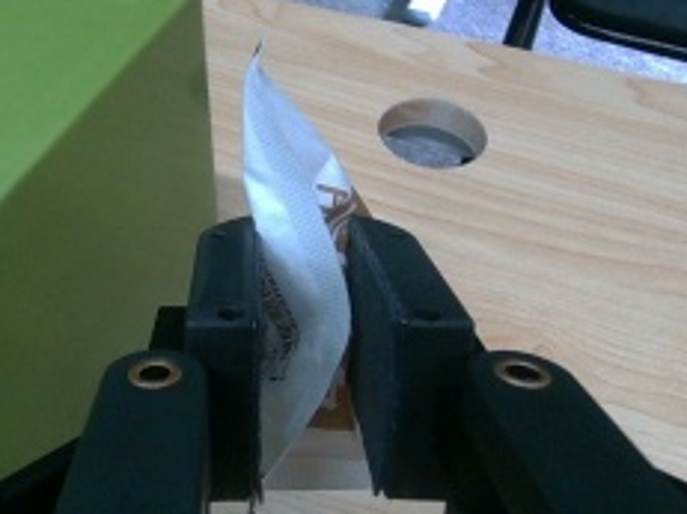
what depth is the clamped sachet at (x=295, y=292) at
approx. 9.9 cm
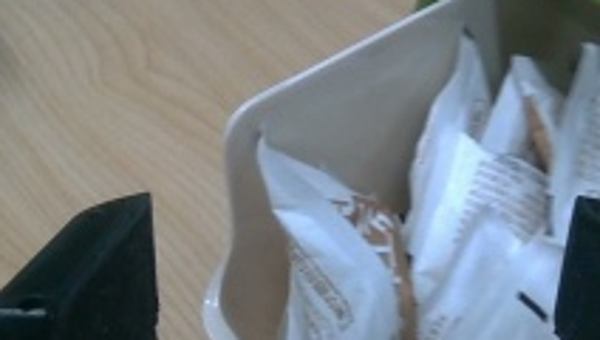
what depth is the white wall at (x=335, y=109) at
approx. 15.6 cm
